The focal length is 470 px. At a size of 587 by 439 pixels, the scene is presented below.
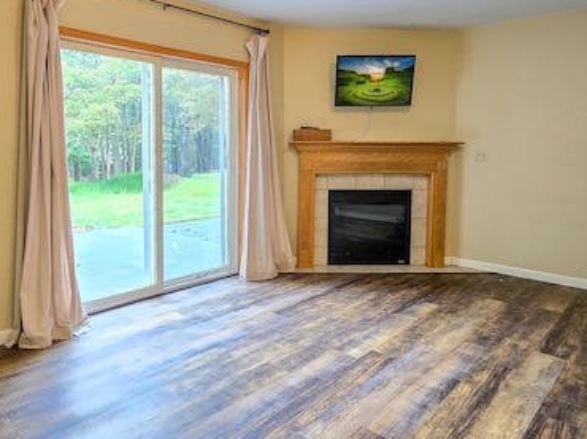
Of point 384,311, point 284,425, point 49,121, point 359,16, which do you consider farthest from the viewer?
point 359,16

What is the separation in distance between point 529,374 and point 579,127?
2803 mm

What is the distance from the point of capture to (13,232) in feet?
10.2

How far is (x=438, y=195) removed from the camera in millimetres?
5255

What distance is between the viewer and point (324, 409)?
231 cm

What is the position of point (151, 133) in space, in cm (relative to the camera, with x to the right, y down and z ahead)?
(-121, -71, 398)

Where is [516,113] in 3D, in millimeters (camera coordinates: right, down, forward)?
(2218, -1052, 4924)

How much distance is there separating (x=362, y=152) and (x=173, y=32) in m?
2.24

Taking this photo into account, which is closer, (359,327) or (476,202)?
(359,327)

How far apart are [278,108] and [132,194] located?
1.93 m

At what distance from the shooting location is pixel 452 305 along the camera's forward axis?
402 cm

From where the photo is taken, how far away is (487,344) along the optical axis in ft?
10.4

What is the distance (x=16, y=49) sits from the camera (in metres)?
3.07

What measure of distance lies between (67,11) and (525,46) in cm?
413

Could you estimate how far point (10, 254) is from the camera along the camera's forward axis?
3.11 m

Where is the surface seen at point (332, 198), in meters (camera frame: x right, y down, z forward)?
(0.42, -0.22, 5.29)

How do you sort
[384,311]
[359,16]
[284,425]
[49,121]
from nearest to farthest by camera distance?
[284,425], [49,121], [384,311], [359,16]

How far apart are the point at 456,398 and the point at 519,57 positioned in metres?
3.76

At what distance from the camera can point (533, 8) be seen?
448 cm

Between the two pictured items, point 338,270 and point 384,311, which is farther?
point 338,270

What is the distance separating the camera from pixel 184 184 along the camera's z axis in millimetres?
4352

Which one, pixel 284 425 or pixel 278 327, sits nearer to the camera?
pixel 284 425

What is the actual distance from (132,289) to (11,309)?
101 cm
